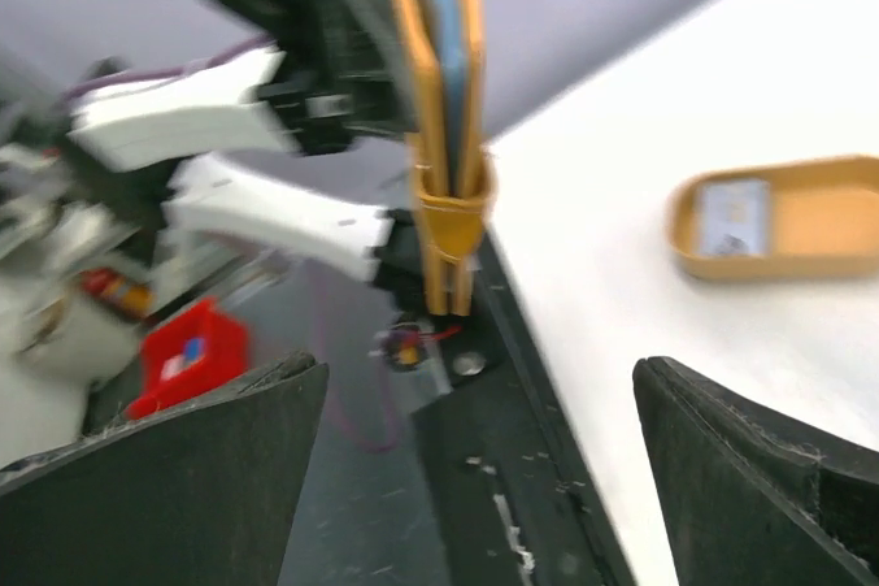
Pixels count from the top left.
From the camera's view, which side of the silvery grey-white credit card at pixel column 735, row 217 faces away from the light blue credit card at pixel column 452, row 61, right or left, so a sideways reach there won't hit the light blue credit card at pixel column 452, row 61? right
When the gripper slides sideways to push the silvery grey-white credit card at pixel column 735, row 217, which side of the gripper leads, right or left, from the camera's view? right
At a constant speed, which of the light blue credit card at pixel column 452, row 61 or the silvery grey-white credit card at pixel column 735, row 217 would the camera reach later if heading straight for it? the silvery grey-white credit card
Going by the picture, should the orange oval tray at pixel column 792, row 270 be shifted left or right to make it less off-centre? left
